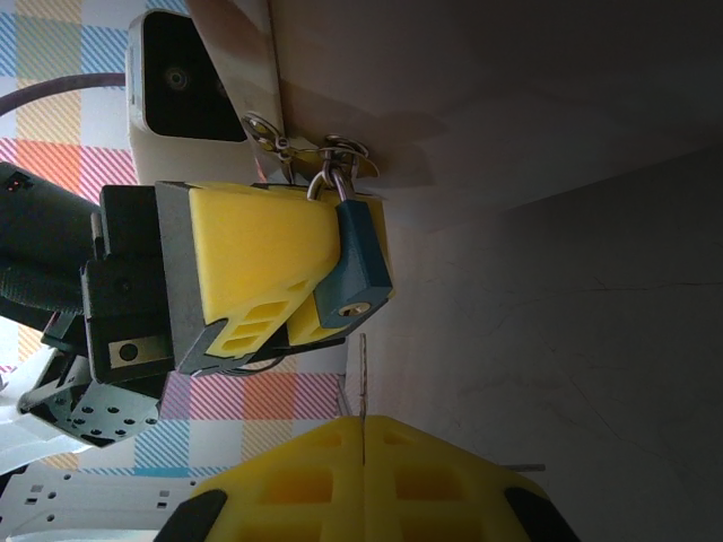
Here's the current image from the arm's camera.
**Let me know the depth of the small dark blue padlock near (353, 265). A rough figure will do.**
10 cm

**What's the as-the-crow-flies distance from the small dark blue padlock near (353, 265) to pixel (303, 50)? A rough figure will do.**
5 cm

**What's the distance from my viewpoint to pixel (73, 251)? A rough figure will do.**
20 cm

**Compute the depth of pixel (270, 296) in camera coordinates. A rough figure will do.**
11 cm

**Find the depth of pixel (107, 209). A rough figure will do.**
14 cm

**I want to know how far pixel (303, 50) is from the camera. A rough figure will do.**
8 cm

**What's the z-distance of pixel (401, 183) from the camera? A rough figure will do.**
14 cm

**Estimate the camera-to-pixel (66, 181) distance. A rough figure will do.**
67 cm

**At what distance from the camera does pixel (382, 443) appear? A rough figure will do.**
8 cm

